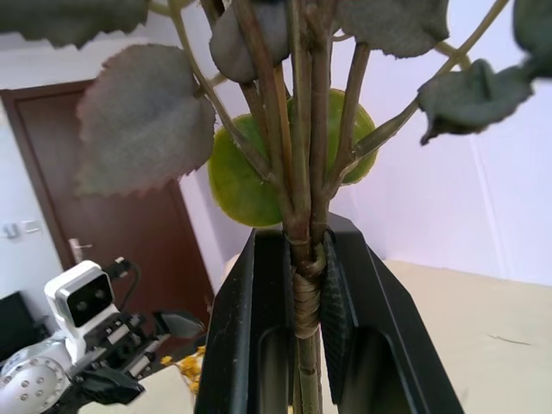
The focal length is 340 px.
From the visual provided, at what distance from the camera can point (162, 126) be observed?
7.3 cm

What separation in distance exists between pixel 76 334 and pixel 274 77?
0.312 m

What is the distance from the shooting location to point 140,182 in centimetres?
7.4

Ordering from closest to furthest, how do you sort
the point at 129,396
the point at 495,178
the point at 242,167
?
the point at 242,167 → the point at 129,396 → the point at 495,178

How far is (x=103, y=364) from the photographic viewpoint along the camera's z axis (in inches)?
11.34

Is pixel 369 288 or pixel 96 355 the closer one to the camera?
pixel 369 288

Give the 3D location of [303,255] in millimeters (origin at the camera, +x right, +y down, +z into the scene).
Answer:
(7, 11, 78)

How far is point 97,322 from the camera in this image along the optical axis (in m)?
0.303

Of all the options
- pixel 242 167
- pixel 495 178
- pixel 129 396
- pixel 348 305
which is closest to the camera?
pixel 348 305

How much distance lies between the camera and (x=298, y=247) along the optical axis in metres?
0.077

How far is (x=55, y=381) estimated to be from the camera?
0.311 metres

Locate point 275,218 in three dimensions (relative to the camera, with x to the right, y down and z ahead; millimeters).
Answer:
(1, 3, 84)

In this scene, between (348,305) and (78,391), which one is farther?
(78,391)

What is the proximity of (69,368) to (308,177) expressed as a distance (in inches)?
13.79

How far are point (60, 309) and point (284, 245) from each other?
0.952 ft

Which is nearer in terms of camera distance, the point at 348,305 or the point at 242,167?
the point at 348,305

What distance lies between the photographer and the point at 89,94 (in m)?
0.071

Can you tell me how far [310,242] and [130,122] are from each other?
0.047 meters

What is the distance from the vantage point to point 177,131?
0.073 m

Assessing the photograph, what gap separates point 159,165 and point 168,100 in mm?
14

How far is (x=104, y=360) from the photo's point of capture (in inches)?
11.47

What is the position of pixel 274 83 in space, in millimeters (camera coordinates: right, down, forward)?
(1, -24, 67)

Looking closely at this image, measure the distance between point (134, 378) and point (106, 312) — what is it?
64mm
